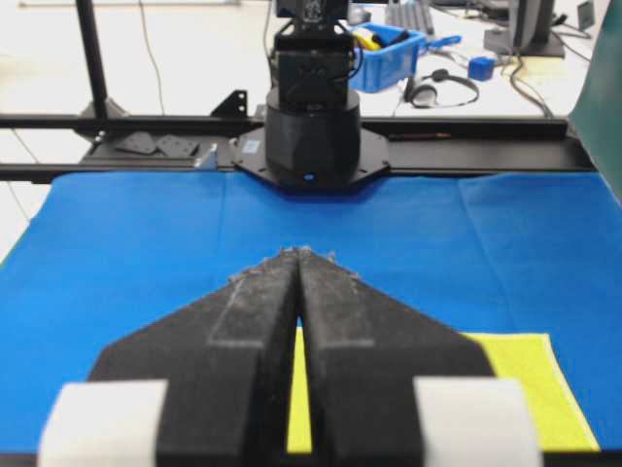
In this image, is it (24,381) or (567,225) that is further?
(567,225)

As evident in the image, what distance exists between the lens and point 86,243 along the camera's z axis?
67.5 centimetres

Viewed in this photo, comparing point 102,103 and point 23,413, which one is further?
point 102,103

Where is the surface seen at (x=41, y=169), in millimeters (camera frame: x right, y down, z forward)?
(-347, -95, 825)

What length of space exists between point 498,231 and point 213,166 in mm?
366

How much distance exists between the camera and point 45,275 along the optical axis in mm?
627

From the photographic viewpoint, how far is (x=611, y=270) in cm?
64.2

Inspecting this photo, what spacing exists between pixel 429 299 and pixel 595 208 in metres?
0.289

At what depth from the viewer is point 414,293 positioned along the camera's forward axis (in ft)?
1.991

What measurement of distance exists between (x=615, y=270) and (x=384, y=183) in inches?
11.26

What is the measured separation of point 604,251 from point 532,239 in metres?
0.075

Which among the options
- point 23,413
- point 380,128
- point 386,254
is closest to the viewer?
point 23,413

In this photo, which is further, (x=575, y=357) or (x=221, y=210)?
(x=221, y=210)

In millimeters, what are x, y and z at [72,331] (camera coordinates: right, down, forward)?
(-207, 78, 558)

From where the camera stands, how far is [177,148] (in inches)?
34.14

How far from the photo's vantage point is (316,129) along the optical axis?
2.338 feet

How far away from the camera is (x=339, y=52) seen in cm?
65.5

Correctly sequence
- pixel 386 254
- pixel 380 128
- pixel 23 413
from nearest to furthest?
pixel 23 413
pixel 386 254
pixel 380 128

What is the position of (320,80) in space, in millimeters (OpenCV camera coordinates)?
(14, -172, 670)

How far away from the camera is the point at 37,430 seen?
46.5 centimetres

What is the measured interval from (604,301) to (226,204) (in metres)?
0.417

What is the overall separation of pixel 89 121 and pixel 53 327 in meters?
0.453

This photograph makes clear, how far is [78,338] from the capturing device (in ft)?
1.805
